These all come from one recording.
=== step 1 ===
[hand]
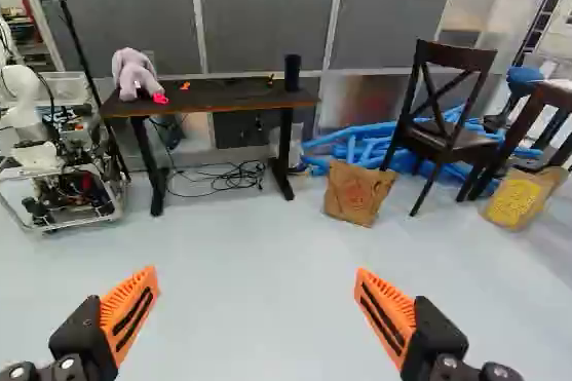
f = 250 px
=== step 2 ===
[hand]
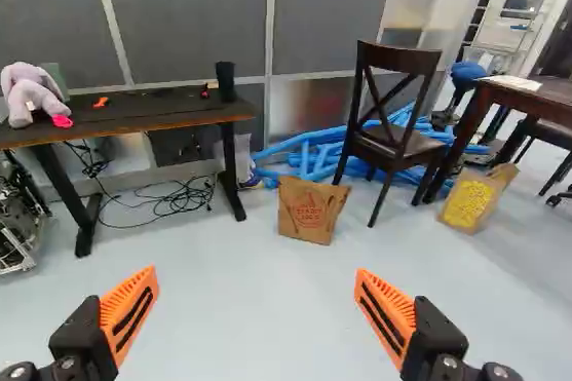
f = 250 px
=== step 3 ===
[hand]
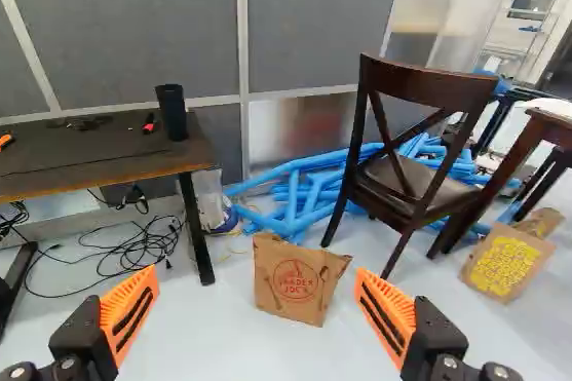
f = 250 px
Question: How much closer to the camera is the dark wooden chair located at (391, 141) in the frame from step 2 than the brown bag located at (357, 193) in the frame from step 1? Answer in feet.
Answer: 0.8 ft

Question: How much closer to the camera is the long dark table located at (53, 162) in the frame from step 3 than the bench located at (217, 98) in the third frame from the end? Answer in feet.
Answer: 1.7 ft

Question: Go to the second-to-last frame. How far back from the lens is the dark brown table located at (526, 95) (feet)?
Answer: 3.4 ft

